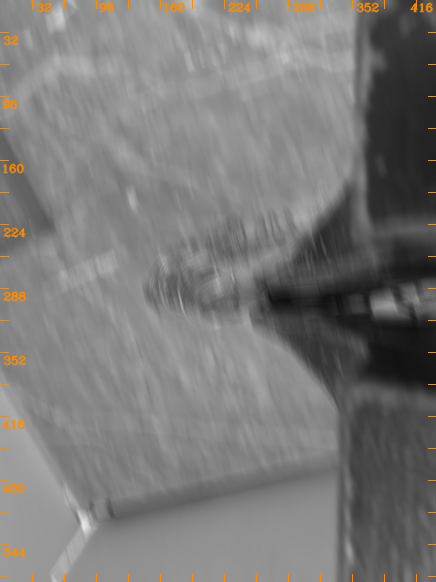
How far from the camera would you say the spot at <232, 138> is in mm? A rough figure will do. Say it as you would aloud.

three hundred ninety-eight millimetres

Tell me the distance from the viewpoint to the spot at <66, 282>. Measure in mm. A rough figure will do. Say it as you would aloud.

four hundred eighty-six millimetres

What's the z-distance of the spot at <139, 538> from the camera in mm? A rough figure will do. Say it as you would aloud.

five hundred thirty-two millimetres

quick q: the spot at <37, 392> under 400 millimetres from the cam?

no

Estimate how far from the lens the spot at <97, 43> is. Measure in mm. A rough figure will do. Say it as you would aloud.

four hundred three millimetres

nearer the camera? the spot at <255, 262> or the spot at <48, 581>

the spot at <255, 262>

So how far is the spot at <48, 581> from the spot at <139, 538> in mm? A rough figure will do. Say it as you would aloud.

one hundred twenty-seven millimetres

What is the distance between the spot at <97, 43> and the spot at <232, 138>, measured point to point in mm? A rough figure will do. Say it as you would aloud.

one hundred fifty-five millimetres

